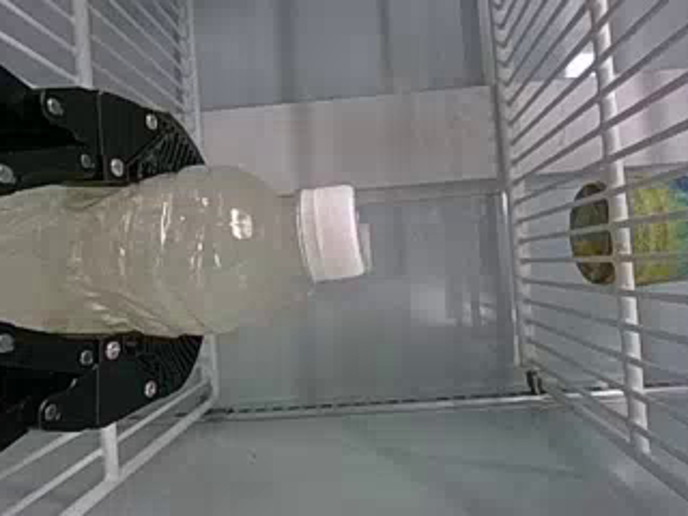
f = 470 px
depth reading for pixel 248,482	0.277 m
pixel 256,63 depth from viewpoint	0.451 m
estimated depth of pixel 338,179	0.422 m
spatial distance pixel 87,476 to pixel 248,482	0.115 m
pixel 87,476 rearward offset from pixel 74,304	0.165 m
